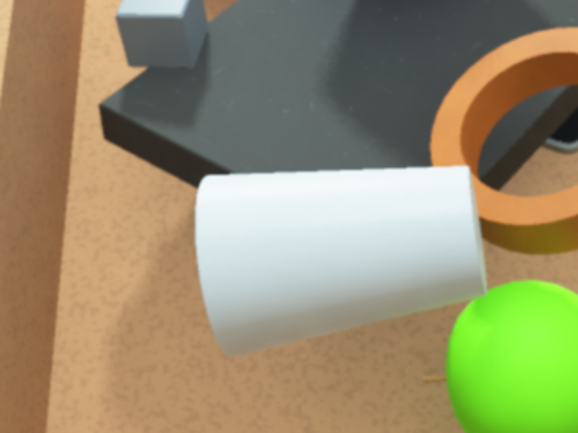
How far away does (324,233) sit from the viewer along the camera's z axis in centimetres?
52.4

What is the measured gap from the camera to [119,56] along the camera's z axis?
2.513ft

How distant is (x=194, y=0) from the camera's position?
0.675 meters

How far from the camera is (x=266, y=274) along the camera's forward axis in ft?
1.725

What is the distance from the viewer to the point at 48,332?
656 millimetres

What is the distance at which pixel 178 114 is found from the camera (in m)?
0.655
